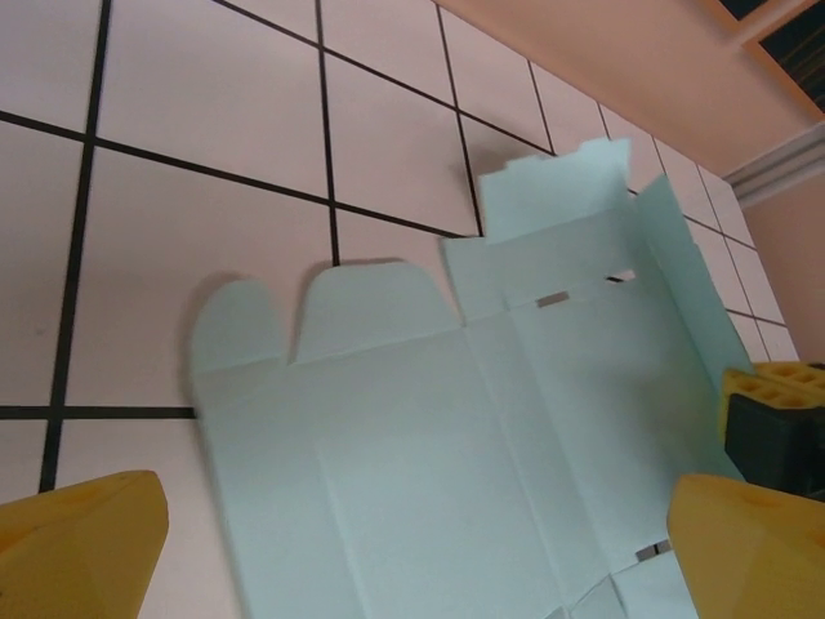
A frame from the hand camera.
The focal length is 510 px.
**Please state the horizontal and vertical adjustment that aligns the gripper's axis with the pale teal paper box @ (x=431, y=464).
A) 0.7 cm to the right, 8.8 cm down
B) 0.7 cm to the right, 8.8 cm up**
A) 0.7 cm to the right, 8.8 cm down

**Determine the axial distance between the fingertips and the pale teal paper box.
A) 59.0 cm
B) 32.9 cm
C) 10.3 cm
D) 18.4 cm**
C) 10.3 cm

